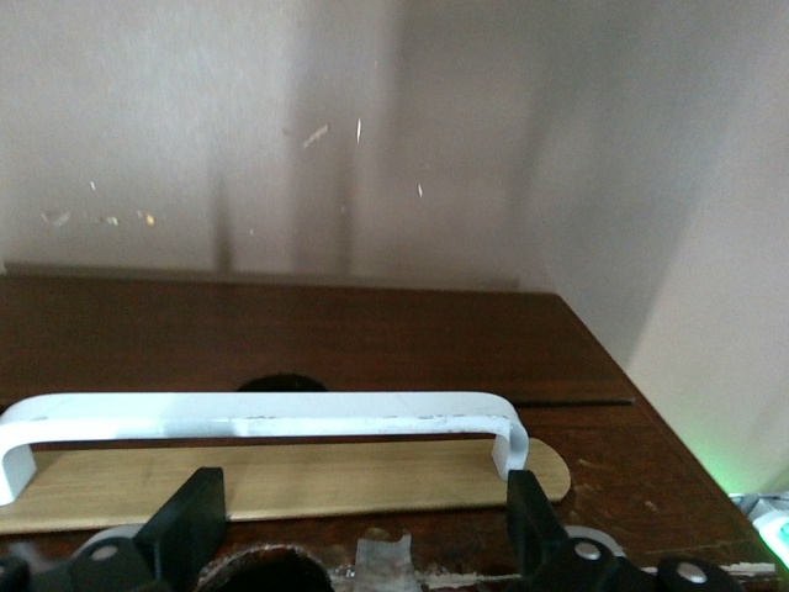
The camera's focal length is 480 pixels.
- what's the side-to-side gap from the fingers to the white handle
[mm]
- Left by 79 millimetres
